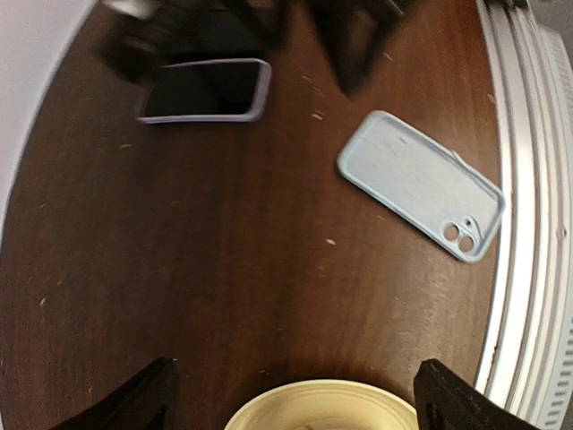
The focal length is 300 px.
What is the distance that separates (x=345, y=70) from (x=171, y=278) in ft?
0.806

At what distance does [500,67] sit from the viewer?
0.259 metres

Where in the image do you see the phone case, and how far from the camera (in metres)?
(412,179), 0.258 metres

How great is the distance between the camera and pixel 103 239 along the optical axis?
1.005ft

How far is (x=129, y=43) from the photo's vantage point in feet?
0.298

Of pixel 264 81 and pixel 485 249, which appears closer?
pixel 485 249

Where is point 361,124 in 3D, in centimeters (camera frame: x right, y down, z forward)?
(6.4, -9.6, 27.5)

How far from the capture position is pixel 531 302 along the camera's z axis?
21.6 cm

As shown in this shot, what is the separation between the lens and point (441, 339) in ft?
0.752

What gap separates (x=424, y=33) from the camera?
0.281 meters

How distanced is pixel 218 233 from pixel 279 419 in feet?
0.596

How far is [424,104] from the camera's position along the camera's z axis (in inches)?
10.54

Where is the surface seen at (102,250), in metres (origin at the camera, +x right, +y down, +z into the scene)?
(-0.225, 0.031, 0.304)

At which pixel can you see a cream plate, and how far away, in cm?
(322,403), 22.3 cm

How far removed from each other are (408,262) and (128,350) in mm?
302

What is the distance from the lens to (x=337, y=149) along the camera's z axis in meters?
0.275

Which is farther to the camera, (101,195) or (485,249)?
(101,195)

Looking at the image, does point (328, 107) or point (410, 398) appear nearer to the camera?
point (410, 398)

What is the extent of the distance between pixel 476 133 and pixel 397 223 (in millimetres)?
128
